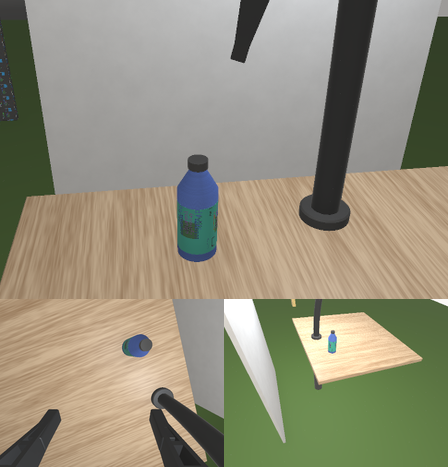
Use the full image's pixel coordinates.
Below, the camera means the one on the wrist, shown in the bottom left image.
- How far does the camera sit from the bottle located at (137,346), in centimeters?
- 33.6 centimeters.
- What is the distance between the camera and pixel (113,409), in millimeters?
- Maybe 525 millimeters.
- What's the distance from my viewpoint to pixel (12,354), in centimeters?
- Its depth is about 44.1 centimeters.
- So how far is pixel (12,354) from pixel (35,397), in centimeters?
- Straight line: 16.3 centimeters.
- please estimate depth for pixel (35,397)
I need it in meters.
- I'd estimate 0.482 meters.
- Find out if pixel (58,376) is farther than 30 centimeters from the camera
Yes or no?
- Yes.
